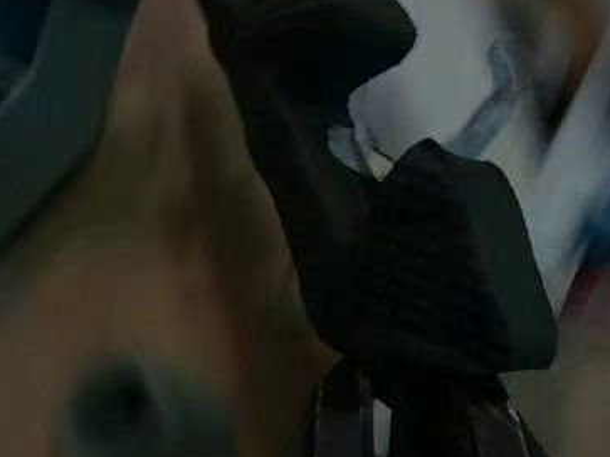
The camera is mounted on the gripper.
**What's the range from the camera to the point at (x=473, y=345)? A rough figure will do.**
9cm

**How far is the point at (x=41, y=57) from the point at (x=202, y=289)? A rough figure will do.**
7cm

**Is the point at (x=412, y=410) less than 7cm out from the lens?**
no

